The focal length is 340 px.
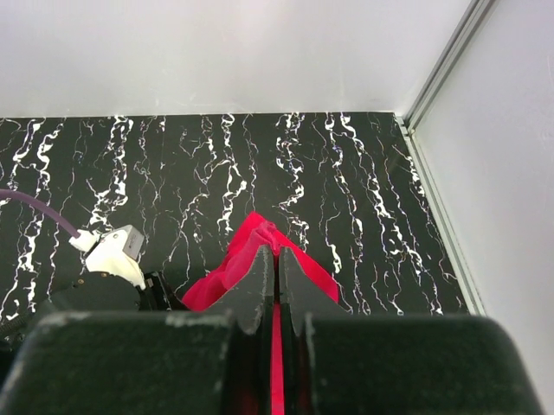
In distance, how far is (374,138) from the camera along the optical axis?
724mm

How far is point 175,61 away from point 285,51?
19.7cm

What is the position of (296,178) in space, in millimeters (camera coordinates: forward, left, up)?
(655, -31, 63)

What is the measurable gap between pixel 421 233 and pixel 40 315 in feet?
1.886

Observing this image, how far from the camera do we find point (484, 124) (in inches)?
22.58

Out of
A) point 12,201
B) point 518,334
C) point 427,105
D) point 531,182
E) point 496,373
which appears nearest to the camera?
point 496,373

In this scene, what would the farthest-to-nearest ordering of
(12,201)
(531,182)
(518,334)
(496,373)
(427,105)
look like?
(427,105)
(12,201)
(518,334)
(531,182)
(496,373)

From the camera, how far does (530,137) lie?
48.9cm

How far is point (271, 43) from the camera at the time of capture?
58.9 centimetres

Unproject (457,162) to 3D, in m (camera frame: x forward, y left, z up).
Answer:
(0.648, -0.341, 0.093)

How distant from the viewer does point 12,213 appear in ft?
1.854

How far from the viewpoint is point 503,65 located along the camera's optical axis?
52.8 centimetres

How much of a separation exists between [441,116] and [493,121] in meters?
0.141

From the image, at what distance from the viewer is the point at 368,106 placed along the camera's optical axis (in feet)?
2.469

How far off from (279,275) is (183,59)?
0.586m

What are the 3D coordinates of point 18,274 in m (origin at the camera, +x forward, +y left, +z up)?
(0.517, 0.404, -0.098)

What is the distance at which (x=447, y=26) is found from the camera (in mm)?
597

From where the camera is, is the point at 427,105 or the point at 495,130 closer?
the point at 495,130

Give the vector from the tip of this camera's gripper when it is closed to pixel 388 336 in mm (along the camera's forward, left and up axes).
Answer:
(-116, -12, 7)

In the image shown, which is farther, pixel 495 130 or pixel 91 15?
pixel 495 130

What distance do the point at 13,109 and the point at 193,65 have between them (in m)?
0.367

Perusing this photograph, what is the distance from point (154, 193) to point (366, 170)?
0.409 m

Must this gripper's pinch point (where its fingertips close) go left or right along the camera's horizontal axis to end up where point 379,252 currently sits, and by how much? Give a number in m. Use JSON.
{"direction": "right", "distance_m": 0.175}

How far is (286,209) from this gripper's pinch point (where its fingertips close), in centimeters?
47.0

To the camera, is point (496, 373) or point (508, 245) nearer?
point (496, 373)

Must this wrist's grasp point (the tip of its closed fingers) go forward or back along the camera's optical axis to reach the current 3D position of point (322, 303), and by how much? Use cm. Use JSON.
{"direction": "back", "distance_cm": 6.2}

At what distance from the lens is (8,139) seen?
637 mm
